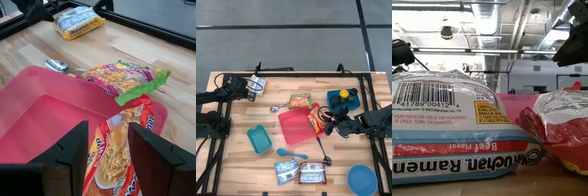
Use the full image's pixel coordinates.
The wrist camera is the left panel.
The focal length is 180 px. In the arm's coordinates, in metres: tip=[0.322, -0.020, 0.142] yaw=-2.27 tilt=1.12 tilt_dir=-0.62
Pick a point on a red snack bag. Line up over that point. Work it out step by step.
Red snack bag: pixel (120, 150)
Where the gripper would land: (117, 169)
Error right in the image ≈ 0.005 m
Error up in the image ≈ 0.021 m
Image right, in the arm's axes = (cos(yaw), sin(yaw)) = (cos(-2.27), sin(-2.27)) = (-0.644, -0.765)
Image up, in the arm's axes = (-sin(yaw), cos(yaw)) = (0.765, -0.644)
Move = error right × image right + error up × image up = 0.005 × (-0.644, -0.765) + 0.021 × (0.765, -0.644) = (0.013, -0.017) m
Target = tip + move = (0.322, -0.020) + (0.013, -0.017) = (0.335, -0.037) m
Length of the move = √(0.013² + (-0.017)²) = 0.021 m
Lined up before moving (within 0.02 m)? 0.021 ≥ 0.02, so no
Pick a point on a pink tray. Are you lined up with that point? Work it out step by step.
Pink tray: pixel (21, 130)
Where the gripper would land: (117, 169)
Error right in the image ≈ -0.164 m
Error up in the image ≈ 0.113 m
Image right, in the arm's axes = (cos(yaw), sin(yaw)) = (cos(-2.27), sin(-2.27)) = (-0.644, -0.765)
Image up, in the arm's axes = (-sin(yaw), cos(yaw)) = (0.765, -0.644)
Move = error right × image right + error up × image up = -0.164 × (-0.644, -0.765) + 0.113 × (0.765, -0.644) = (0.192, 0.053) m
Target = tip + move = (0.322, -0.020) + (0.192, 0.053) = (0.514, 0.033) m
Length of the move = √(0.192² + 0.053²) = 0.199 m
Lined up (within 0.02 m)? 0.199 ≥ 0.02, so no
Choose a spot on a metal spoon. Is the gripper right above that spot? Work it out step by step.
Metal spoon: pixel (59, 66)
Where the gripper would land: (117, 169)
Error right in the image ≈ -0.109 m
Error up in the image ≈ 0.261 m
Image right, in the arm's axes = (cos(yaw), sin(yaw)) = (cos(-2.27), sin(-2.27)) = (-0.644, -0.765)
Image up, in the arm's axes = (-sin(yaw), cos(yaw)) = (0.765, -0.644)
Move = error right × image right + error up × image up = -0.109 × (-0.644, -0.765) + 0.261 × (0.765, -0.644) = (0.270, -0.085) m
Target = tip + move = (0.322, -0.020) + (0.270, -0.085) = (0.592, -0.105) m
Length of the move = √(0.270² + (-0.085)²) = 0.283 m
Lined up (within 0.02 m)? 0.283 ≥ 0.02, so no
